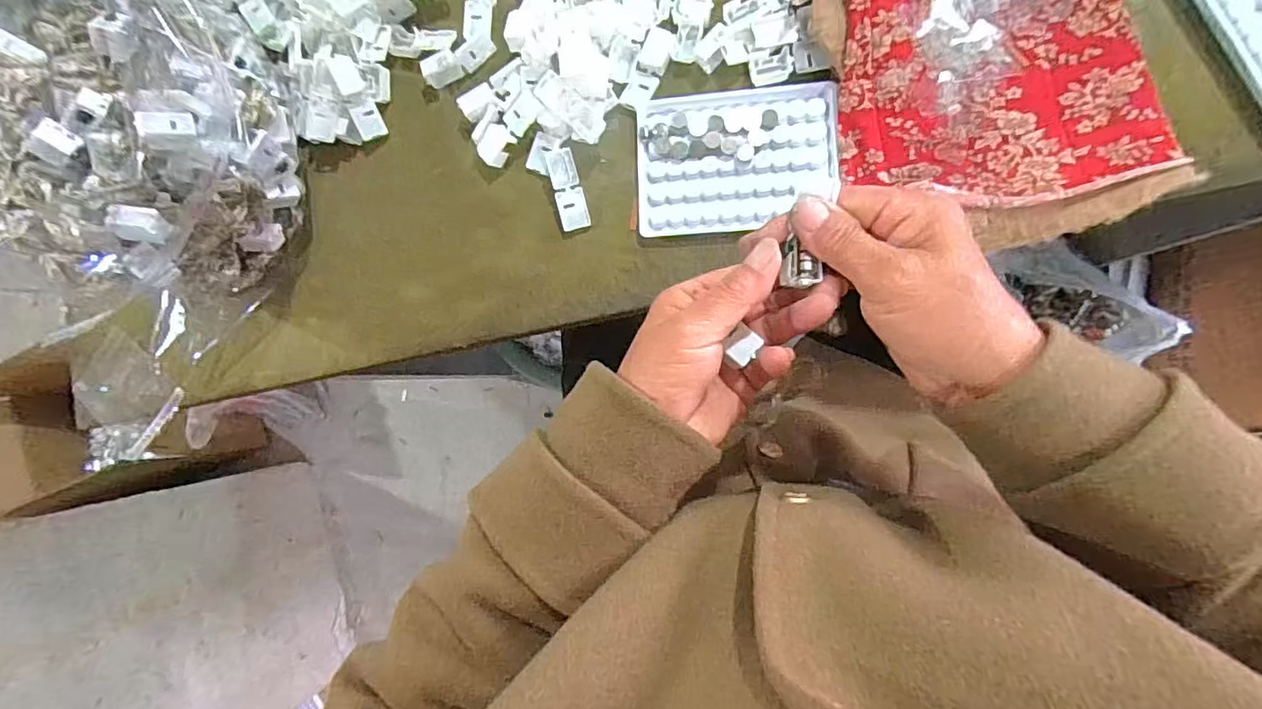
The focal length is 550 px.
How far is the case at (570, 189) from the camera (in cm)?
37.7
